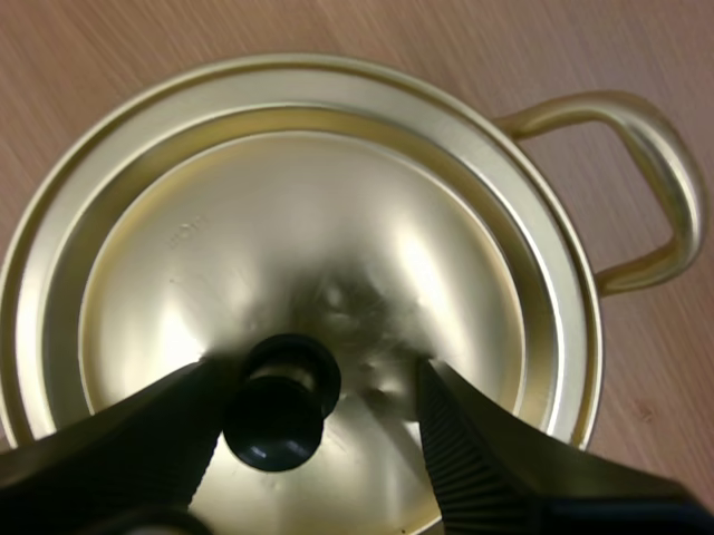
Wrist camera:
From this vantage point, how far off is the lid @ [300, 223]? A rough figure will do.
12 cm or so.
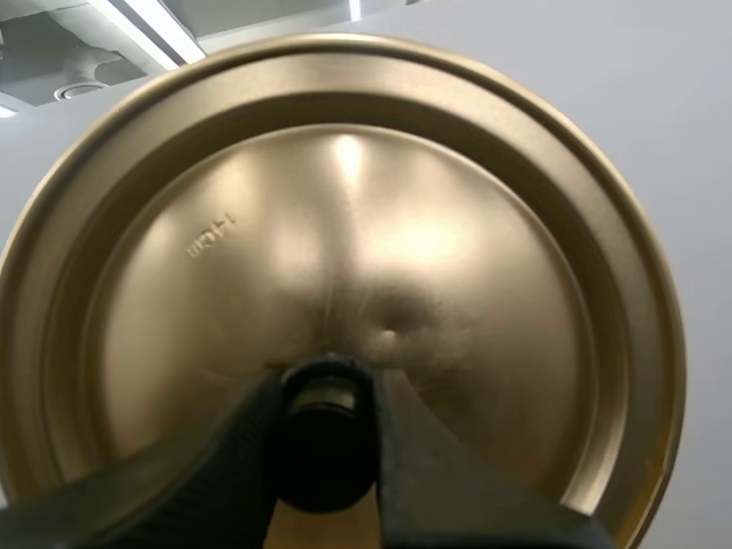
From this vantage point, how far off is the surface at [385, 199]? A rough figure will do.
15 cm or so.
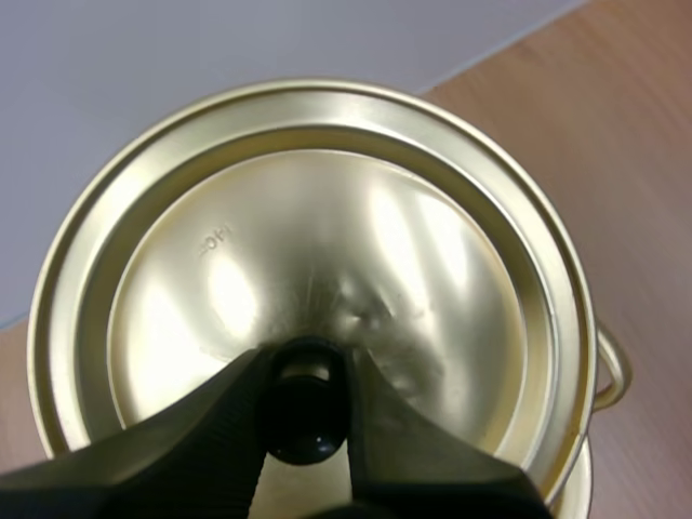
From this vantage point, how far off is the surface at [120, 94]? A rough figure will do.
40 cm or so.
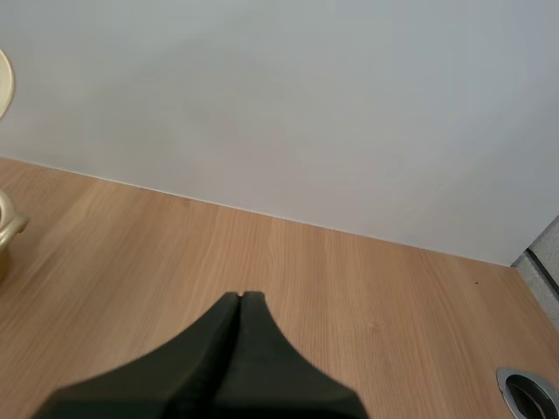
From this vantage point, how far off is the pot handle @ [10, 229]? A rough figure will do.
29 cm or so.
